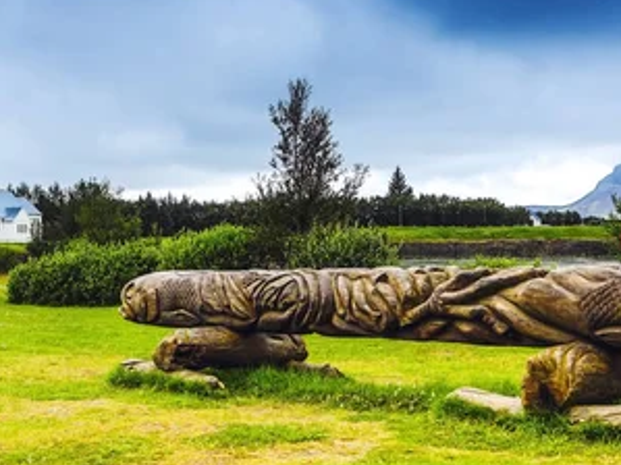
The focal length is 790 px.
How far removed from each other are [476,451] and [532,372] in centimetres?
99

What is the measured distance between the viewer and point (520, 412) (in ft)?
21.0

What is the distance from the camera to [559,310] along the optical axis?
6.31 m

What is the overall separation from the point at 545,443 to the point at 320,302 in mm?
2768

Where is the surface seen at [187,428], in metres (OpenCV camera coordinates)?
(-1.01, 1.63, 6.67)

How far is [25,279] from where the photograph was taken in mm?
20655

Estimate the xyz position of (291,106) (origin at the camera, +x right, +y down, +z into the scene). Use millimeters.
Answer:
(-546, -3841, 24415)

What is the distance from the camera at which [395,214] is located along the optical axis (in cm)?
5100

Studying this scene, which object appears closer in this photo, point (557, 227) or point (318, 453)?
point (318, 453)

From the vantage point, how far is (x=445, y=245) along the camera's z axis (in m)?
39.6

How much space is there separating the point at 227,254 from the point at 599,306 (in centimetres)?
1419

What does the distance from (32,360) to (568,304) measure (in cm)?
753

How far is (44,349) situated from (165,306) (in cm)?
420

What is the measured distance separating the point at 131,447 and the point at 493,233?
39.3 meters

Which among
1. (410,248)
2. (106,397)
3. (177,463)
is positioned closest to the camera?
(177,463)

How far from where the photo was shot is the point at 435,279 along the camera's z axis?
7.30 m

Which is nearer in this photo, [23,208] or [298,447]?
[298,447]

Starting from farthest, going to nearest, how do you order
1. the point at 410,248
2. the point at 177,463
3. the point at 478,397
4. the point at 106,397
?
the point at 410,248
the point at 106,397
the point at 478,397
the point at 177,463

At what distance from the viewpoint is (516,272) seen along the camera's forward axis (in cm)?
670

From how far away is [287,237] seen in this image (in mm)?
19421

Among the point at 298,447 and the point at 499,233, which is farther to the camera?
the point at 499,233

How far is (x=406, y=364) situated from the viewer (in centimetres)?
1082

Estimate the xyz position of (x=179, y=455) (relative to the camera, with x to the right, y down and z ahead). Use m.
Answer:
(-0.94, 1.62, 5.81)
